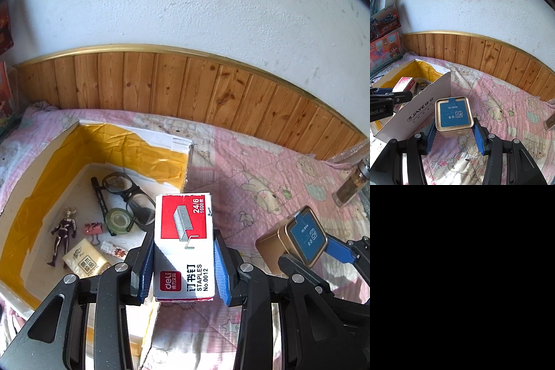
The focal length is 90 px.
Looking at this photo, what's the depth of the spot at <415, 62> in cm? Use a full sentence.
Relative to the camera, the spot at <415, 62> sits at a depth of 36.3 cm.

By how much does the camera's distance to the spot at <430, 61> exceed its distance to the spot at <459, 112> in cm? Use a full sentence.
Behind the spot at <459, 112>, at a greater camera distance, sits the spot at <430, 61>, by 46.1 cm.

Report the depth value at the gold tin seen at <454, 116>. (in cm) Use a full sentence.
Relative to the camera, the gold tin seen at <454, 116> sits at a depth of 10.7 cm.

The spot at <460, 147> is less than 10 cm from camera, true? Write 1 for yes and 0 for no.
0

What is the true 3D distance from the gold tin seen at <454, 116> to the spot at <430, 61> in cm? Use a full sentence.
A straight line from the gold tin seen at <454, 116> to the spot at <430, 61> would be 57.2 cm long.

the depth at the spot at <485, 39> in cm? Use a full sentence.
The depth of the spot at <485, 39> is 41.4 cm.

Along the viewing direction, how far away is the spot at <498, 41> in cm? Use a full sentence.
From where the picture was taken, the spot at <498, 41> is about 38.9 cm away.

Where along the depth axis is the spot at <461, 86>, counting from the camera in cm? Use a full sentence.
The depth of the spot at <461, 86> is 42.7 cm.

